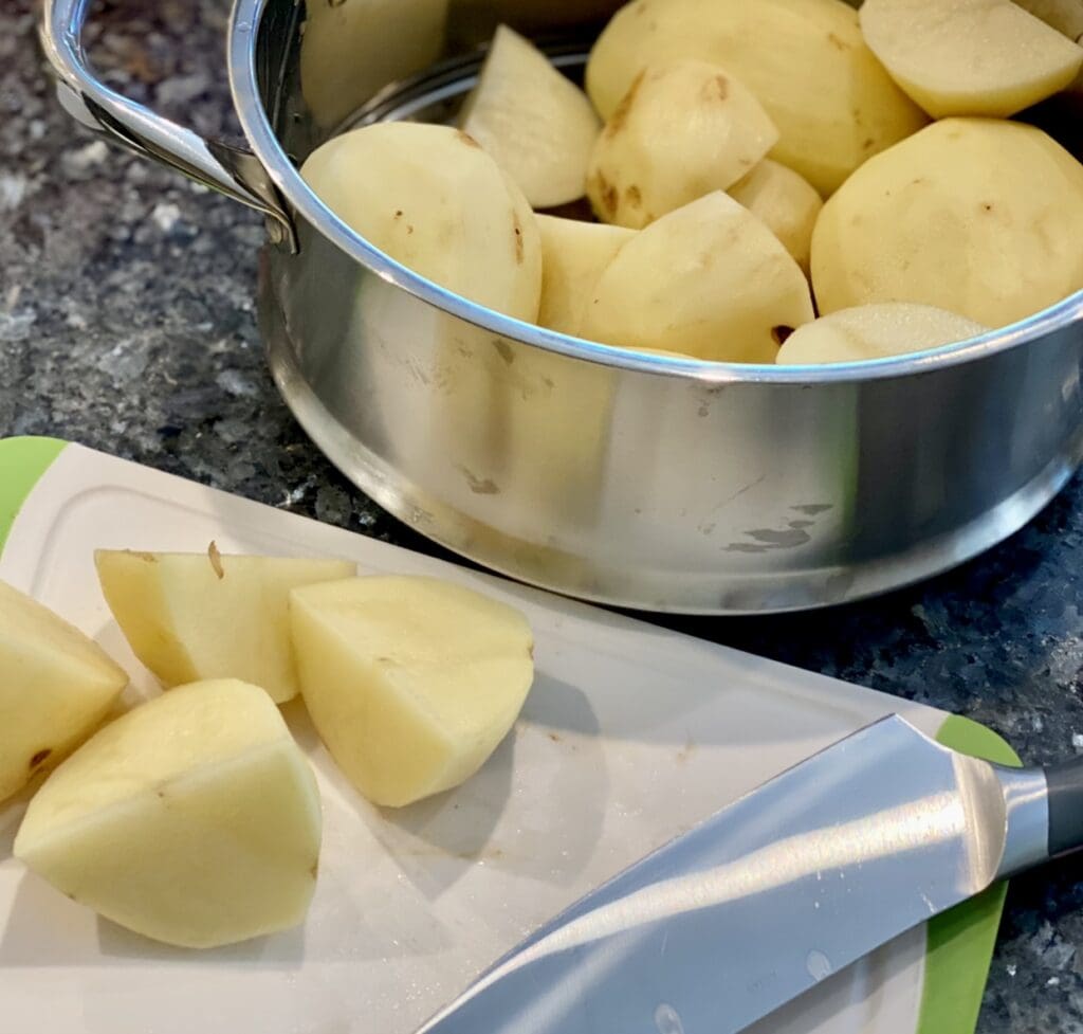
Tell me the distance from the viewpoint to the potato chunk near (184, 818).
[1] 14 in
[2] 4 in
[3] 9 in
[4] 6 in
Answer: [1] 14 in
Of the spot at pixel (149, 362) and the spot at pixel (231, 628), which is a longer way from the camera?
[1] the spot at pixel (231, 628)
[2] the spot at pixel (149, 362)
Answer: [2] the spot at pixel (149, 362)
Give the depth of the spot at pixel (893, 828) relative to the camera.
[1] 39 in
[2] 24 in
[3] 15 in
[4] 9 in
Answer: [3] 15 in
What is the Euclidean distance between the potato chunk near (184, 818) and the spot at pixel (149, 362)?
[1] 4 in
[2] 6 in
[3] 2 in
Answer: [2] 6 in
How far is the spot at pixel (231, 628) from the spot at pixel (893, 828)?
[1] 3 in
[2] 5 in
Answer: [2] 5 in
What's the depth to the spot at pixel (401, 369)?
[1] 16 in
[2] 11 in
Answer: [1] 16 in
